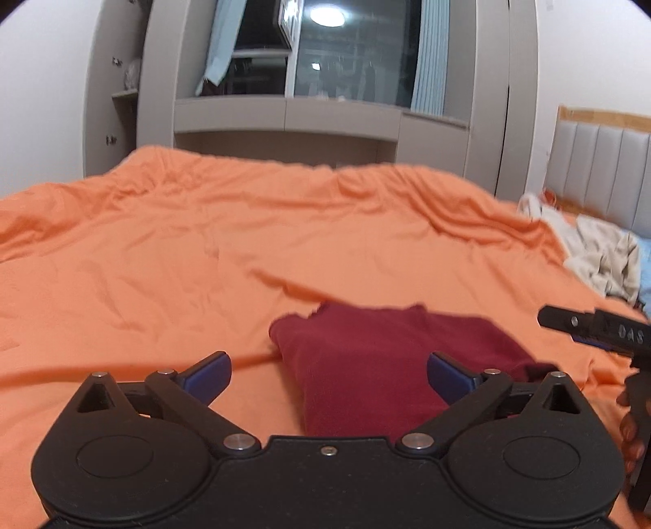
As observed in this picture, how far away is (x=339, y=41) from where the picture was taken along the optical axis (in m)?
2.024

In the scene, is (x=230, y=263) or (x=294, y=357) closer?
(x=294, y=357)

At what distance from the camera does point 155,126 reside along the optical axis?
1.485m

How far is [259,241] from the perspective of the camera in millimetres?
609

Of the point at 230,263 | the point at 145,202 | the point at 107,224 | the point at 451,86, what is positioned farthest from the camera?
the point at 451,86

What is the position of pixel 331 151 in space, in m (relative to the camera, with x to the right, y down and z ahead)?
(0.011, -0.809, 1.788)

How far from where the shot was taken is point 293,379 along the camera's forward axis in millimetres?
291

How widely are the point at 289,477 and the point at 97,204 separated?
36.56 inches

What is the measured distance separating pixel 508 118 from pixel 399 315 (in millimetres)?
2005

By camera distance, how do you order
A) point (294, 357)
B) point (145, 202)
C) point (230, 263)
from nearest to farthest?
point (294, 357) → point (230, 263) → point (145, 202)

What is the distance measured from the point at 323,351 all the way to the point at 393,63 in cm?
278.1

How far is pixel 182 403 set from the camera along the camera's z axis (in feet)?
0.244

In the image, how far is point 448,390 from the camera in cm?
11.8

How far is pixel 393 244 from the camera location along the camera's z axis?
652mm

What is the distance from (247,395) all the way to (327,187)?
2.410 ft

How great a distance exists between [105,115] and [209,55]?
85.1cm

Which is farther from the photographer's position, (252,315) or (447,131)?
(447,131)

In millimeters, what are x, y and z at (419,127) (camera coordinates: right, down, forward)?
(539, -929, 1623)

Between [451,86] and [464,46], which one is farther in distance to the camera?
[451,86]

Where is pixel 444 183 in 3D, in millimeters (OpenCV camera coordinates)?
(352, -300, 864)

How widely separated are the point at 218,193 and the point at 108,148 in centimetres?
142.3

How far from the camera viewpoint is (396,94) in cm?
226.9

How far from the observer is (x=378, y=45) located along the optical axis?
6.764ft
